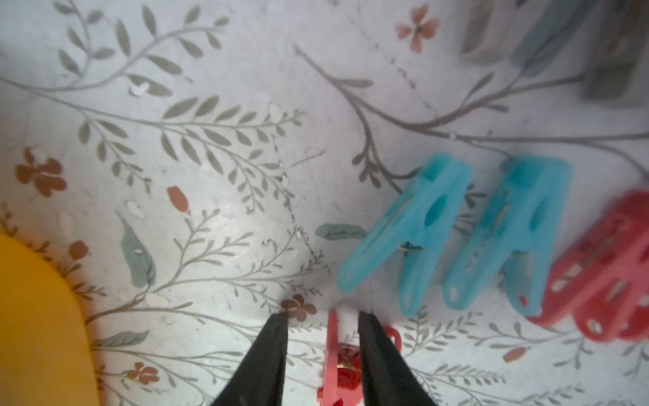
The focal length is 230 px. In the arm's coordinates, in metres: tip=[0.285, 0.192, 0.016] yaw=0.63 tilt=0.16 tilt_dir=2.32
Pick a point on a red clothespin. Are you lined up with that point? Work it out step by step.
Red clothespin: at (341, 391)
Going straight down, the gripper lands at: (323, 320)
Error right in the picture ≈ 0.008 m
Error up in the picture ≈ -0.025 m
Picture right, in the arm's axes = (cos(yaw), sin(yaw)) = (cos(0.63), sin(0.63)) = (0.808, 0.589)
Picture up, in the arm's axes = (-sin(yaw), cos(yaw)) = (-0.589, 0.808)
Move = error right × picture right + error up × picture up = 0.008 × (0.808, 0.589) + (-0.025) × (-0.589, 0.808) = (0.021, -0.015) m
Goal = tip + move = (0.285, 0.192) + (0.021, -0.015) = (0.306, 0.177) m
Distance to move = √(0.021² + (-0.015)²) = 0.026 m
Lined up (within 0.02 m)? 0.026 ≥ 0.02, so no
